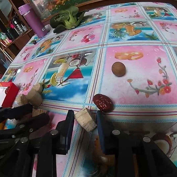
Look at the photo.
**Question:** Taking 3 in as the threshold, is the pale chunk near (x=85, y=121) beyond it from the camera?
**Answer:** Yes.

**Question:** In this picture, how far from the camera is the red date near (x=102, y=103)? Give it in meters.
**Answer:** 0.125 m.

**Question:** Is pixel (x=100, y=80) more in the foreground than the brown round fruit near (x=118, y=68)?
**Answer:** No.

